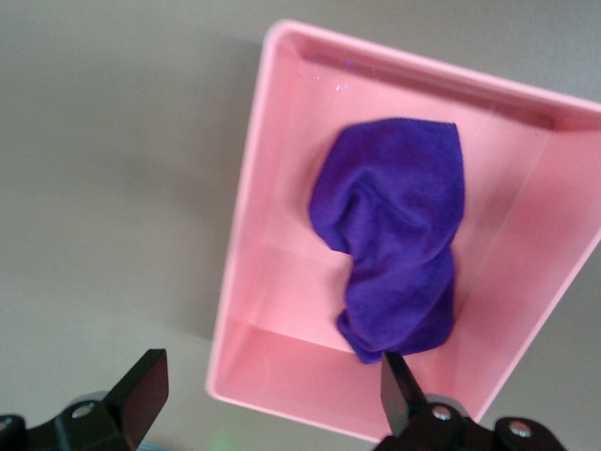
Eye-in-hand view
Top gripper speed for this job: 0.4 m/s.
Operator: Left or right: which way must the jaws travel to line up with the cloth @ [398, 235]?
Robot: right
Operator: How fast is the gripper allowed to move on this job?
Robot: 0.4 m/s at most
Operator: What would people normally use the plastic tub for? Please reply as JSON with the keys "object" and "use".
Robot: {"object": "plastic tub", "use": "holding or carrying things"}
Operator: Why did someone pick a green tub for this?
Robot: The tub is pink, not green.
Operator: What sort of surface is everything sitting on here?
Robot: Everything sits on a plain, smooth grey surface.
